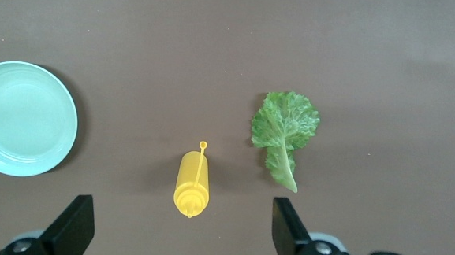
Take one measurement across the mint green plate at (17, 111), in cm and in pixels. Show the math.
Actual size ~ 19.8 cm
Edges: (17, 61), (17, 175)
Size in the image = 175 - 61 = 114 px
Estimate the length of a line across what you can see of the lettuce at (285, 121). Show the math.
Actual size ~ 14.2 cm
Edges: (269, 170), (295, 93)
Size in the image = sqrt((295 - 269)**2 + (170 - 93)**2) = 81 px
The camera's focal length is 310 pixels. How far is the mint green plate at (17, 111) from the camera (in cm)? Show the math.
Distance from the camera = focal length * actual size / size in the image = 310 * 19.8 / 114 = 53.8 cm
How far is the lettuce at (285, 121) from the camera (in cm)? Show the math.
Distance from the camera = focal length * actual size / size in the image = 310 * 14.2 / 81 = 54.3 cm
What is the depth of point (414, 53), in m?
0.532
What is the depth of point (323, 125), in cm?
54.7
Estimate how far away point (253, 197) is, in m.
0.562
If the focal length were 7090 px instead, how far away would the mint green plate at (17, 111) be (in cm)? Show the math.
Distance from the camera = focal length * actual size / size in the image = 7090 * 19.8 / 114 = 1231.4 cm
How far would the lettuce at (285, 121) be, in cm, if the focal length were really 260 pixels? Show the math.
Distance from the camera = focal length * actual size / size in the image = 260 * 14.2 / 81 = 45.6 cm
